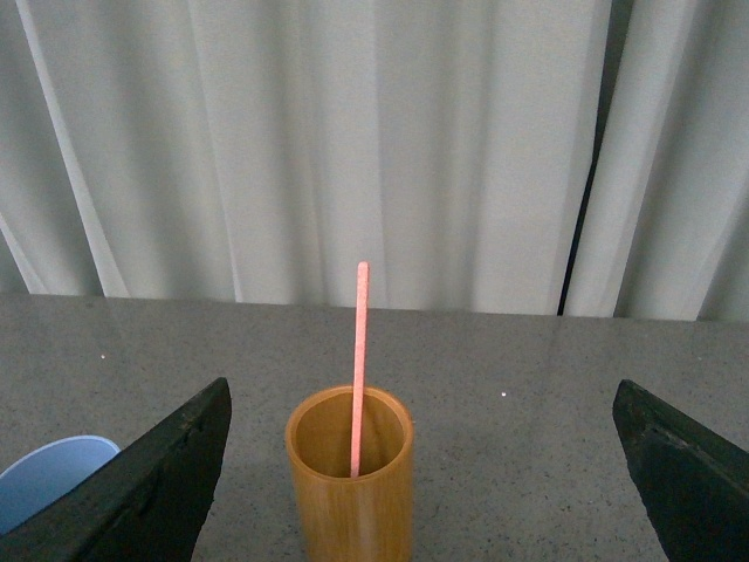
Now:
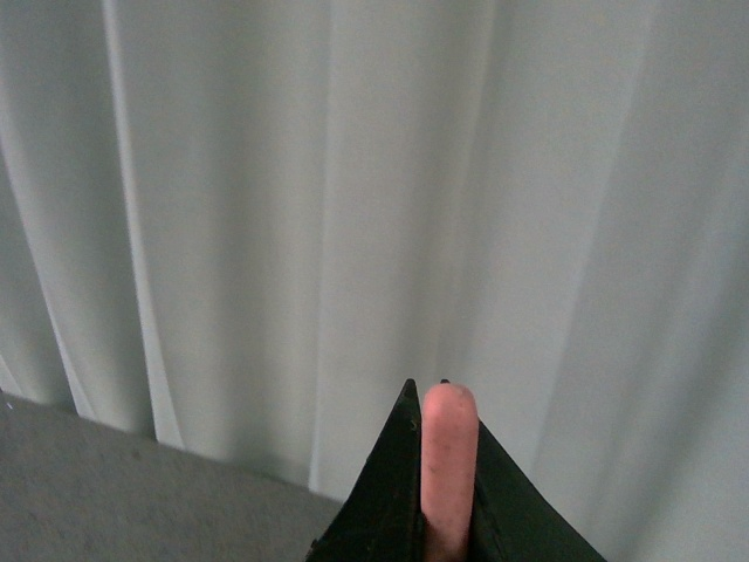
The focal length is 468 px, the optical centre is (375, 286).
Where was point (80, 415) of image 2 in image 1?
[31, 292]
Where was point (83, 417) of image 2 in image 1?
[34, 293]
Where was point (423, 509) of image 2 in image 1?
on the gripper
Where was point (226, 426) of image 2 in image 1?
[160, 266]
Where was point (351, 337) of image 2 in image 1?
[237, 151]
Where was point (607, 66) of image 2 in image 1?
out of view
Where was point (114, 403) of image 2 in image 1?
[61, 270]
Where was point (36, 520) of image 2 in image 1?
[20, 344]
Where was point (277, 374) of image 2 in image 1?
[193, 214]
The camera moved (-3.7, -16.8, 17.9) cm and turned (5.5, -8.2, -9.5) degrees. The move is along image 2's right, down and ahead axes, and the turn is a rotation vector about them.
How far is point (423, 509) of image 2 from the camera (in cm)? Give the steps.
Match in image 1: it moves with the camera, so can't triangulate
Estimated depth: about 7.2 cm
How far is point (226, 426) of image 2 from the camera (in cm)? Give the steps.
Match in image 1: (160, 266)
Lens distortion: small
Without the rotation = (160, 266) rotated by (-5.5, 8.2, 9.5) degrees = (239, 283)
Parallax in y = 283 - 426 = -143 px
Pixels from centre = 283 - 286 = -3 px
Depth = (focal length * move down - pixels from centre * move ahead) / parallax = (468 * (-16.8) - (-3) * 17.9) / (-143) = (-7862.4 - (-53.7)) / (-143) = -7808.7 / (-143) = 54.6 cm
